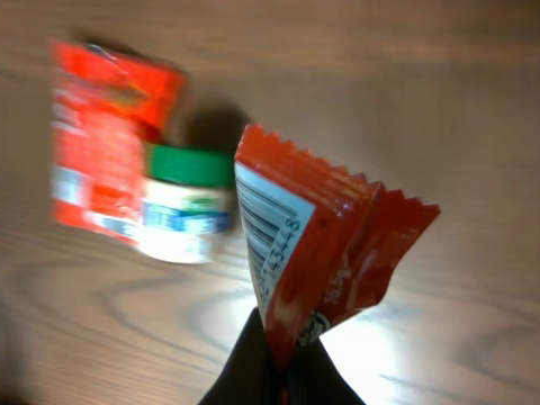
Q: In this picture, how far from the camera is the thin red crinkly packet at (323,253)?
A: 0.07 meters from the camera.
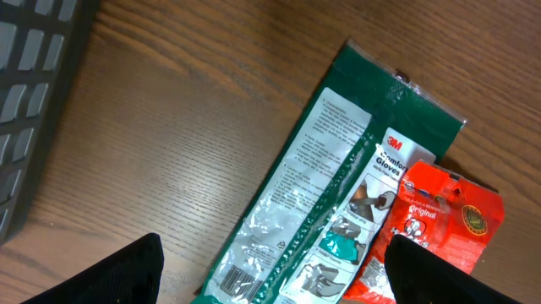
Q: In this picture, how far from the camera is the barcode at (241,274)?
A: 0.28 meters from the camera.
